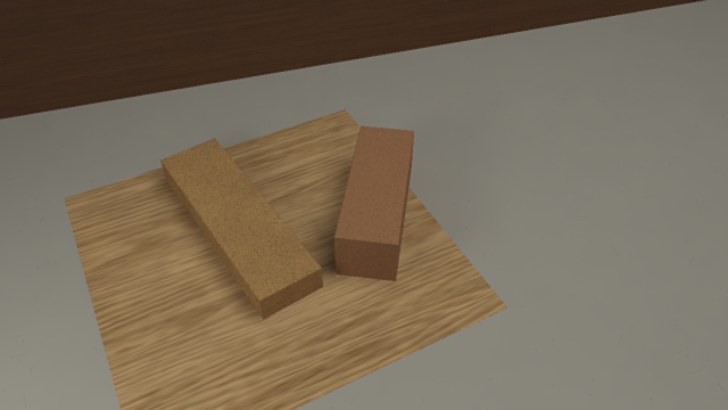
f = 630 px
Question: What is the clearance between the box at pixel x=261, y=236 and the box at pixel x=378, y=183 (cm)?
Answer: 1.8

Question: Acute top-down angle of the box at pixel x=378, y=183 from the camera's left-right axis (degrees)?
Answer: 82

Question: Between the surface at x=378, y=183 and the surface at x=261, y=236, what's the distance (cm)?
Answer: 12.4

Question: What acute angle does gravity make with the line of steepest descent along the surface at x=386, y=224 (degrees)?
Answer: 90

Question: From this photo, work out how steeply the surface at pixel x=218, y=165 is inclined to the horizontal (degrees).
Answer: 0

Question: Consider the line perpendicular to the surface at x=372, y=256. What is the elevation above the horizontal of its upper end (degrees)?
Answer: 0

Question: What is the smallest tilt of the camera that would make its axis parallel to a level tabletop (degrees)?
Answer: 46

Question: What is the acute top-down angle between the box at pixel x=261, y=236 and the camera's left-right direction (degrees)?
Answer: 55

